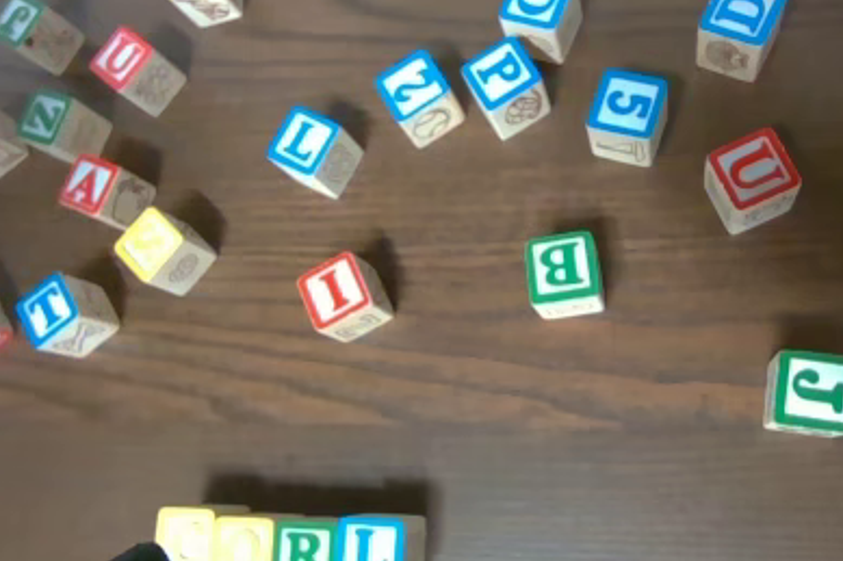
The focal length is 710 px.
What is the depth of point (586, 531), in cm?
31.1
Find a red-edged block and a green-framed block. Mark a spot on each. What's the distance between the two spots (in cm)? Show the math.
Red-edged block: pixel (349, 306), depth ≈ 32.3 cm
Green-framed block: pixel (811, 377), depth ≈ 27.5 cm
Difference in the image plane ≈ 19.4 cm
Depth difference = 32.3 - 27.5 = 4.8 cm
Straight-line distance = √(difference in the image plane² + depth difference²) = √(19.4² + 4.8²) = 20.0 cm
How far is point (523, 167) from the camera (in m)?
0.352
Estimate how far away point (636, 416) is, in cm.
31.6
